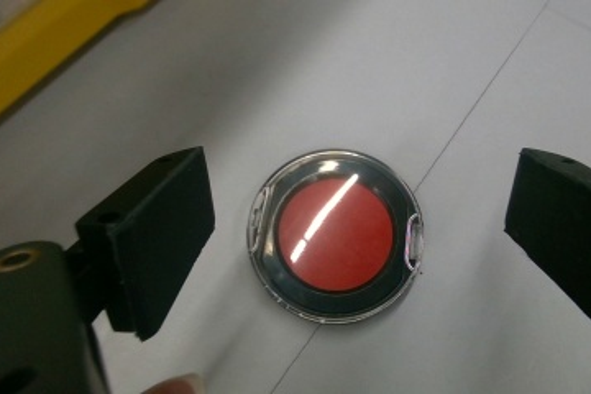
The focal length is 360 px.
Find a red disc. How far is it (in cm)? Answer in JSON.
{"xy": [335, 222], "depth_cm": 12.7}
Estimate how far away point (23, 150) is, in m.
0.140
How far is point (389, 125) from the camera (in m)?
0.148
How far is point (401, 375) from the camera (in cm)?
11.9
